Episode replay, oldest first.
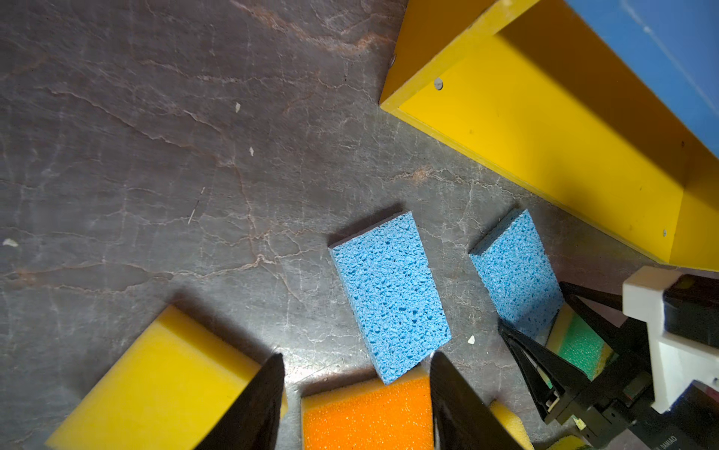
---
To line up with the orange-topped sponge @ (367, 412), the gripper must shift right.
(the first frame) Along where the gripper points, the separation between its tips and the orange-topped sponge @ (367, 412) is 0.056 meters.
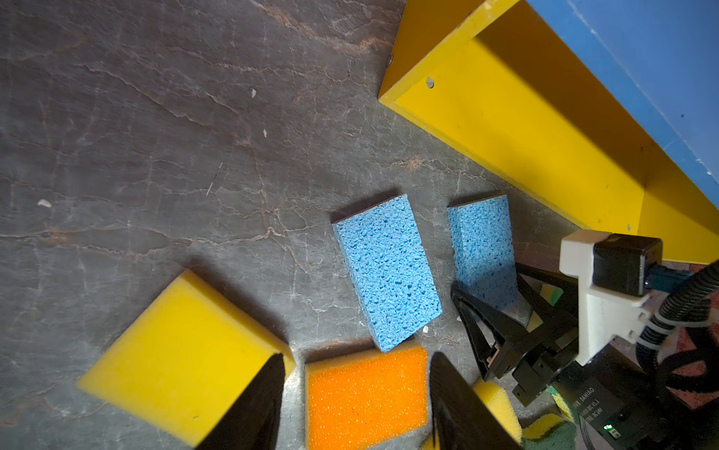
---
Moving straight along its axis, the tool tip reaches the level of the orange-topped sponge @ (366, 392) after 0.073 meters.
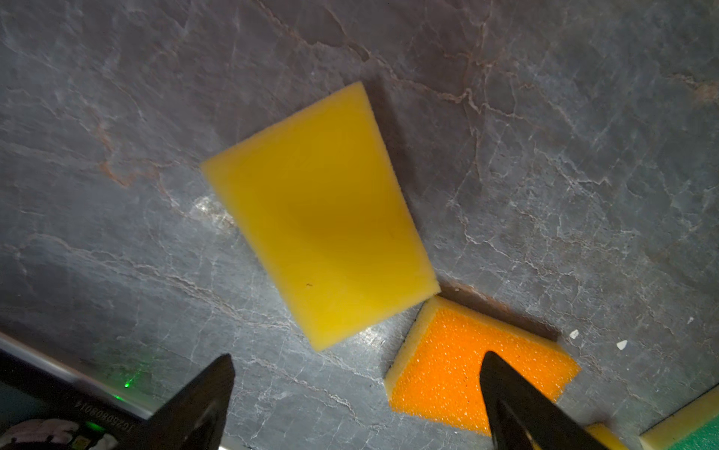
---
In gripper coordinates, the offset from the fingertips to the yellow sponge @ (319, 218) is 0.015 meters left, 0.041 meters up and 0.037 meters forward.
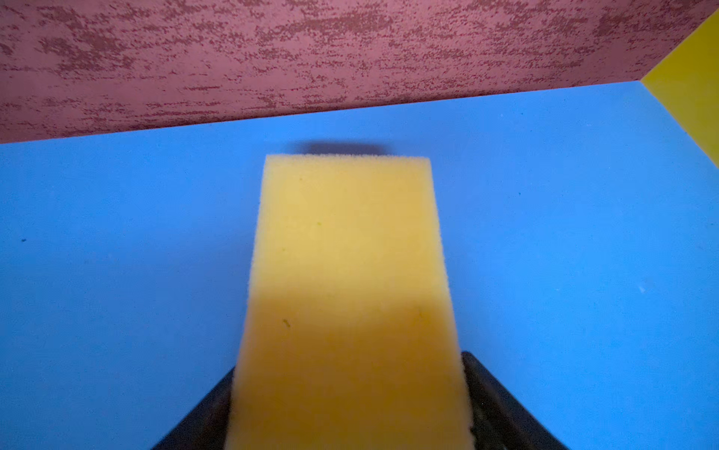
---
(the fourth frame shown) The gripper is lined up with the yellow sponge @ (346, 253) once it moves 0.003 meters left and 0.038 meters up.
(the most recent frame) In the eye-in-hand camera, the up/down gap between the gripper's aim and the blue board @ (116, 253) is 0.023 meters up.
